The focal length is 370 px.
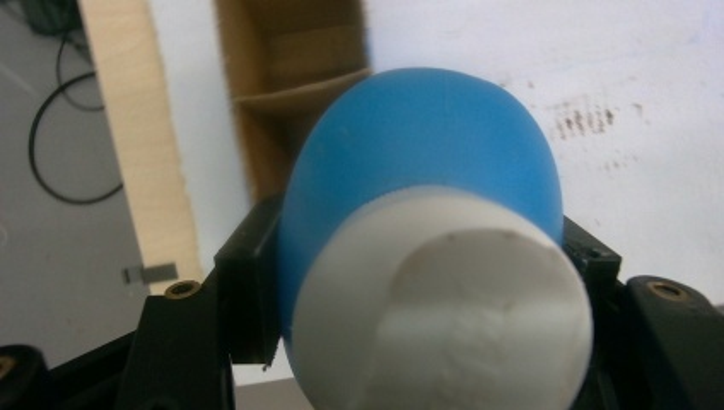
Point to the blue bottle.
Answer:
(419, 146)

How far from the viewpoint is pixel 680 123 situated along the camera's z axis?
0.408 metres

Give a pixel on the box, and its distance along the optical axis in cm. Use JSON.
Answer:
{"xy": [294, 77], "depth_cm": 40.5}

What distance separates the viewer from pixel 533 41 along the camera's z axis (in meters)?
0.402

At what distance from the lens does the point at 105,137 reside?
3.490 feet

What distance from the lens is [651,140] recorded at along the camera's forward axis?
0.410m

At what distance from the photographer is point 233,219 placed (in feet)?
1.415

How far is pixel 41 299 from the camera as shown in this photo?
3.649 feet

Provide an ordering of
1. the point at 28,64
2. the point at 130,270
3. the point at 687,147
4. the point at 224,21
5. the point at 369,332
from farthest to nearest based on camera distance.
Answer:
the point at 28,64
the point at 130,270
the point at 687,147
the point at 224,21
the point at 369,332

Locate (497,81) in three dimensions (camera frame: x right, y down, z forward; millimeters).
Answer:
(149, -137, 406)

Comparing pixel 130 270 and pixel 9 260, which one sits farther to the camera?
pixel 9 260

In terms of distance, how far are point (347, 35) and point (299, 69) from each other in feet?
0.207

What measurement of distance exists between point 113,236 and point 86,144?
27.8 centimetres

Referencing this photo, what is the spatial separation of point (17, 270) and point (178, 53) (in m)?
1.138

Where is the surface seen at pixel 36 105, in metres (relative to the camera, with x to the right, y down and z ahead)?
(-0.939, -0.289, 1.060)

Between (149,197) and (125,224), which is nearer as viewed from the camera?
(149,197)

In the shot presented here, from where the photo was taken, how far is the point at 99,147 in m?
1.066

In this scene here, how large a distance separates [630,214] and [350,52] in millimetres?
364

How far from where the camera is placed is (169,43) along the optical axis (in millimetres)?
412

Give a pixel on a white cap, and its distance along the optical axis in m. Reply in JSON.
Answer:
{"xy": [444, 308], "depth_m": 0.057}
